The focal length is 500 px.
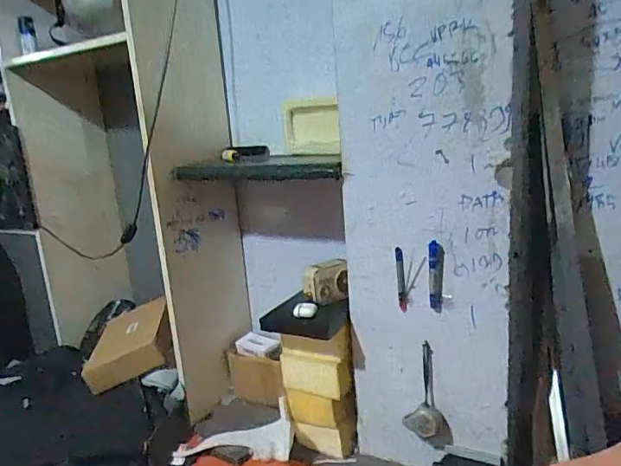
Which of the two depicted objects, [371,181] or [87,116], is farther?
[87,116]

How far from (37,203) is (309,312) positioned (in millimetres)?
1007

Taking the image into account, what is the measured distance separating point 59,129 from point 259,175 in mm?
699

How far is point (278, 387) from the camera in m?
1.316

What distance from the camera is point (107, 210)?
1.672 m

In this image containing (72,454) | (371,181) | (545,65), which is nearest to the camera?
(371,181)

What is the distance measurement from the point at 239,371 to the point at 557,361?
74.6cm

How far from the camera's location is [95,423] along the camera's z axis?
3.738 feet

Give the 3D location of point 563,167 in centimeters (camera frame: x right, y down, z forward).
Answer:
(53.8, -13.9, 106.6)

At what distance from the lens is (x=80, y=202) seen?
1608 millimetres

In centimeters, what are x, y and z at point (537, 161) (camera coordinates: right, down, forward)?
(49.6, -15.6, 109.4)

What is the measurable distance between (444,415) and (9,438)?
3.038 ft

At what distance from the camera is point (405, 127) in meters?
0.918

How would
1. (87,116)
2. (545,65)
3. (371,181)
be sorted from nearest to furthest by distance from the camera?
1. (371,181)
2. (545,65)
3. (87,116)

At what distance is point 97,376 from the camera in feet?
4.033

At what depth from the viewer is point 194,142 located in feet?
4.527

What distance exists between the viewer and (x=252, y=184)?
1.185m

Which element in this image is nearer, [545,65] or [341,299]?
[341,299]

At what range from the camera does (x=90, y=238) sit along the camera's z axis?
65.66 inches

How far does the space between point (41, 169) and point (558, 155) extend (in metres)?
1.411

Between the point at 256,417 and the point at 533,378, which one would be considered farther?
the point at 256,417

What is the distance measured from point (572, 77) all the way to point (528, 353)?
580 mm

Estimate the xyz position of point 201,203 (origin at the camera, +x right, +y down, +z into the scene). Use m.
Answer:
(-0.275, -0.073, 1.261)
